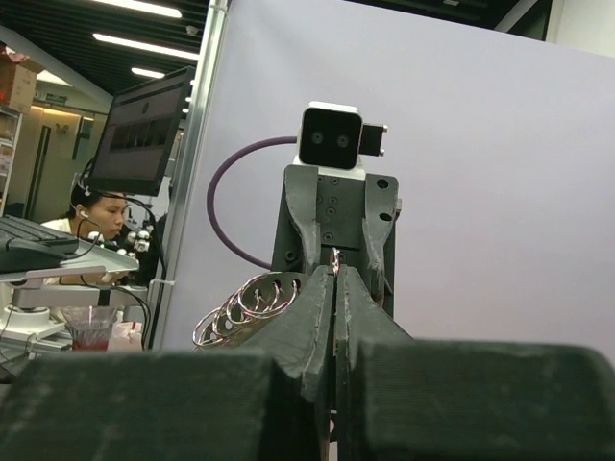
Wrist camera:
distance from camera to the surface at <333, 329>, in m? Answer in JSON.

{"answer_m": 0.091}

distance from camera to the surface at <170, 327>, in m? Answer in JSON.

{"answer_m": 0.786}

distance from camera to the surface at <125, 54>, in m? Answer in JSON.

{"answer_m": 4.343}

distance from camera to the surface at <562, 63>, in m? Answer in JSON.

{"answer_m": 0.764}

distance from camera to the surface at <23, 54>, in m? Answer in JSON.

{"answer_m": 4.434}

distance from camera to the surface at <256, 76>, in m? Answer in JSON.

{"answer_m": 0.784}

